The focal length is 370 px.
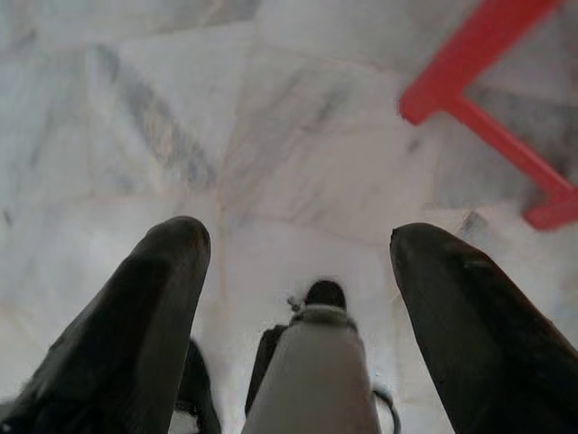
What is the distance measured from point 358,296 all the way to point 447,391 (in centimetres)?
57.9

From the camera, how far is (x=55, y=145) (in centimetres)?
72.2

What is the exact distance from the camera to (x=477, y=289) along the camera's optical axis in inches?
2.58

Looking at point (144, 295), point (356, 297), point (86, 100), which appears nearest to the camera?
point (144, 295)

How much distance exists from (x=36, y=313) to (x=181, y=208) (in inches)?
13.49

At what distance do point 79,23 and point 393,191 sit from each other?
2.374ft

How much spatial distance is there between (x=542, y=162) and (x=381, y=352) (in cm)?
38.2

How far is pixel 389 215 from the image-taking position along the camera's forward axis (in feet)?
2.121

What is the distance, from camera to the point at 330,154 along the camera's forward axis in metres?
0.664

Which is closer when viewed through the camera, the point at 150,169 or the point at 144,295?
the point at 144,295

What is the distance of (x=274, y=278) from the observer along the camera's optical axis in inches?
25.61

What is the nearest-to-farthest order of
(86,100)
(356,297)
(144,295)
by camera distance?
(144,295) < (356,297) < (86,100)

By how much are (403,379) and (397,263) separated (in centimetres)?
60.7

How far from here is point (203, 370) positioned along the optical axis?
2.112 feet

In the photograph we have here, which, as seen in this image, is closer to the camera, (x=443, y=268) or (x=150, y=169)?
(x=443, y=268)

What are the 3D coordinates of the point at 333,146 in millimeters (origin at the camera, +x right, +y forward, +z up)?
(81, 666, 117)

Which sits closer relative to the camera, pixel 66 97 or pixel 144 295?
pixel 144 295

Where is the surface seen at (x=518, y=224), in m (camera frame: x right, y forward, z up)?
(0.397, 0.632, -0.024)

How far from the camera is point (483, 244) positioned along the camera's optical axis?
63.4 cm

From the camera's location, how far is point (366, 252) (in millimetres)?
644

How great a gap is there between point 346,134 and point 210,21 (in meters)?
0.348

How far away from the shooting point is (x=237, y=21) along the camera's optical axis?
709mm

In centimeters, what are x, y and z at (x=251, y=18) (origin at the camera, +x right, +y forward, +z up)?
(-7.2, 70.7, 37.0)
